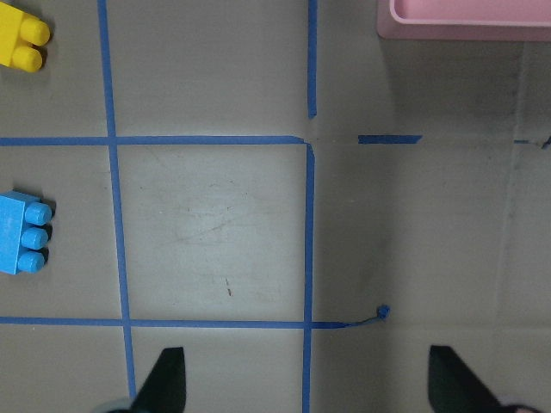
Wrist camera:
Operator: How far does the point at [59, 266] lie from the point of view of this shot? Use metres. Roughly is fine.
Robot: ~0.52 metres
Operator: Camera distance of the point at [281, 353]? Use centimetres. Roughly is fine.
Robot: ~53 centimetres
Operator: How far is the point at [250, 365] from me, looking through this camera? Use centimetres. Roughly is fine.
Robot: ~53 centimetres
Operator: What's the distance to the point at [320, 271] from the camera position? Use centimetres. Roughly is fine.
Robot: ~50 centimetres
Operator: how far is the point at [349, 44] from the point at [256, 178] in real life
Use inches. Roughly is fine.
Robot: ~7 inches
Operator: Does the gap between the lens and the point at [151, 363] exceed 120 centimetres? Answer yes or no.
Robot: no
